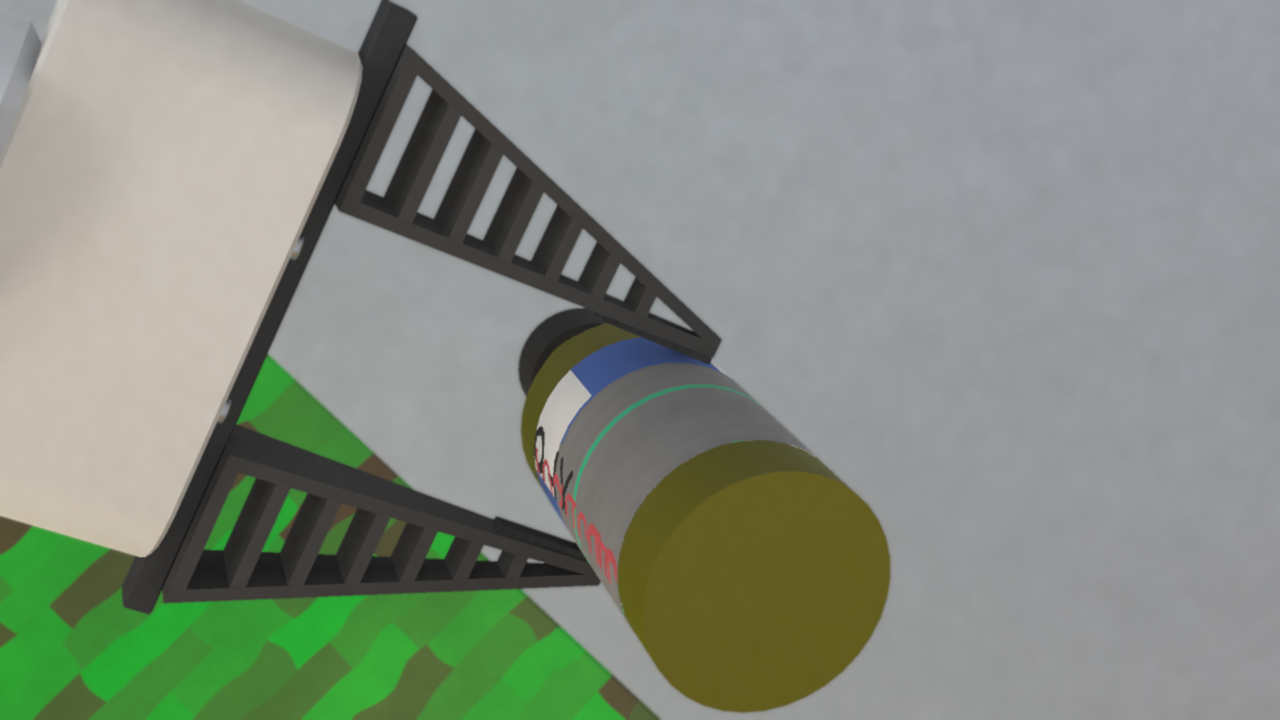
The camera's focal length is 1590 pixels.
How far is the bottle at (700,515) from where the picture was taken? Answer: 0.28 meters
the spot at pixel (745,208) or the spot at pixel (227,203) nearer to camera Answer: the spot at pixel (227,203)
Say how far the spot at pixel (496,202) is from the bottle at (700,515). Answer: 1.33 meters
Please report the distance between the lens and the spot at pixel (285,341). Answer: 1.53 meters
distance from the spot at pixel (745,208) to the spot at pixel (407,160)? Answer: 1.29 meters
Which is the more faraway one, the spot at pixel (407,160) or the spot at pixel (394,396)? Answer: the spot at pixel (394,396)
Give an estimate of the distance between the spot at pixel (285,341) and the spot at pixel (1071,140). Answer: 0.81 meters
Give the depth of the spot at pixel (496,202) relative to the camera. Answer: 1.59 meters
